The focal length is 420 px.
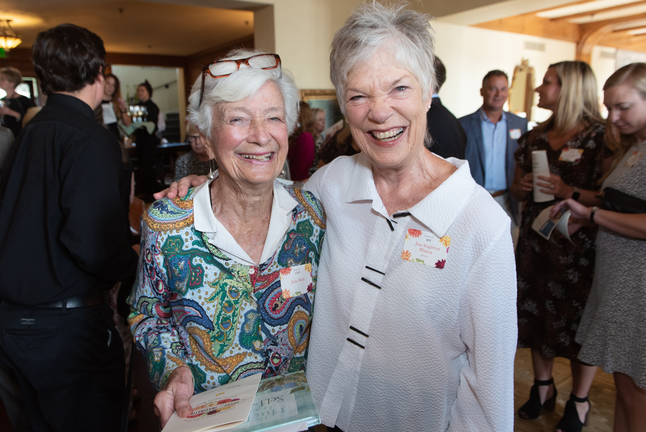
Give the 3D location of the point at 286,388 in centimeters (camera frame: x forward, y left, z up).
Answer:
(111, 10, -45)

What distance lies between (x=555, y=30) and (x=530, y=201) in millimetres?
7448

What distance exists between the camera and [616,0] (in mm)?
7230

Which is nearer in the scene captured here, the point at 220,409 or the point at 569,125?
the point at 220,409

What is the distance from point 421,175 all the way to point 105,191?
4.05 ft

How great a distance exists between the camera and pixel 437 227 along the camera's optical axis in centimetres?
120

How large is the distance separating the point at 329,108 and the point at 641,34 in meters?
8.48

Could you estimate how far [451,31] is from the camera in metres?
6.24

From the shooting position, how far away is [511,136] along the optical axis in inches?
172

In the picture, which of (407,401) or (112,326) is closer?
(407,401)

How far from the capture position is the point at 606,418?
270 centimetres

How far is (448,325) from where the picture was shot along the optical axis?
1229mm

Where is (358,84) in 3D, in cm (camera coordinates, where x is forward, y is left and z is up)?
(130, -11, 40)

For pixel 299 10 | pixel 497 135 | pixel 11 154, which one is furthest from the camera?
pixel 299 10

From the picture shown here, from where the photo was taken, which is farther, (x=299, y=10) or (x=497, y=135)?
(x=299, y=10)

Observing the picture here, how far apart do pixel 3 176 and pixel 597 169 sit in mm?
3188

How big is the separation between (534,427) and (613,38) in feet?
32.7

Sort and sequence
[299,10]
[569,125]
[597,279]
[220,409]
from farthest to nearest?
[299,10]
[569,125]
[597,279]
[220,409]

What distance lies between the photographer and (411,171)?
1394mm

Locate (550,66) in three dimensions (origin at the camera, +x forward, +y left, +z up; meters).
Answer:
(3.03, -1.63, 1.06)

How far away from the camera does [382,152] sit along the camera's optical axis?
1.33 metres

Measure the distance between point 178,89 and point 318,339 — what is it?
16.1 meters

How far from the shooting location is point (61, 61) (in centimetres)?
180
